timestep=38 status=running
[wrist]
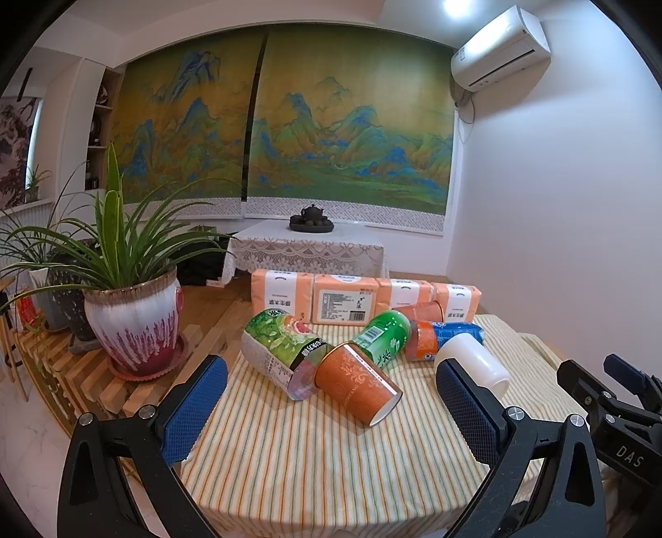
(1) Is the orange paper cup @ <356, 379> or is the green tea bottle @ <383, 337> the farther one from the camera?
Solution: green tea bottle
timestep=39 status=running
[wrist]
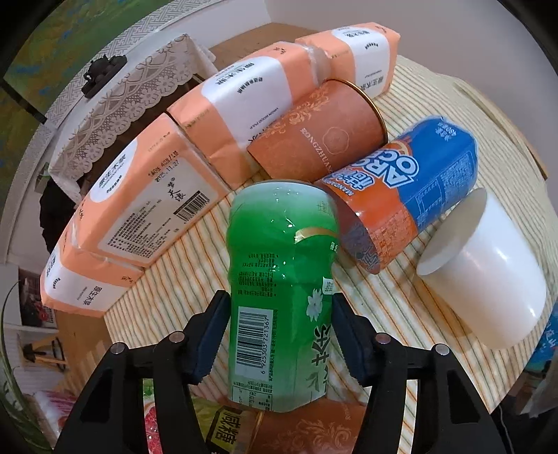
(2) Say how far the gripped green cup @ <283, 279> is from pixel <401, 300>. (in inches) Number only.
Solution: 3.9
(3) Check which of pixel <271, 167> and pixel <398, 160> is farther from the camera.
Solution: pixel <271, 167>
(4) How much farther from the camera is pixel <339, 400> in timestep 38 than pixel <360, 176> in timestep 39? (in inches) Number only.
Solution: 6.3
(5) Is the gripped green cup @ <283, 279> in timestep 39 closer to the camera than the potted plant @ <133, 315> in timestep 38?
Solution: yes
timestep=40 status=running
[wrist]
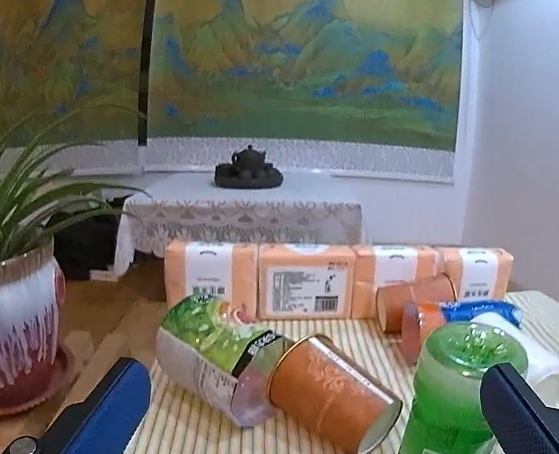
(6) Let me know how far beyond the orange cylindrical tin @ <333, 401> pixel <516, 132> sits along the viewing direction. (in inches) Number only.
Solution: 46.5
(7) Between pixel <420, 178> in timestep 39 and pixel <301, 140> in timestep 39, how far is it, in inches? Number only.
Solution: 2.8
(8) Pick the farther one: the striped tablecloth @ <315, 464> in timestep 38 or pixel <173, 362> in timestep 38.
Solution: pixel <173, 362> in timestep 38
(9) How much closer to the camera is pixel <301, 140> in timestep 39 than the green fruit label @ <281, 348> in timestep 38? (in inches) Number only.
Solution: 5.9
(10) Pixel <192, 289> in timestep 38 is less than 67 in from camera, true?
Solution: yes
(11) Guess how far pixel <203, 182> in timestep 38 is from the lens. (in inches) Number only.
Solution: 63.7
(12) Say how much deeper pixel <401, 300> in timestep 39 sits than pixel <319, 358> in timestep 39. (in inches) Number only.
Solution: 1.5
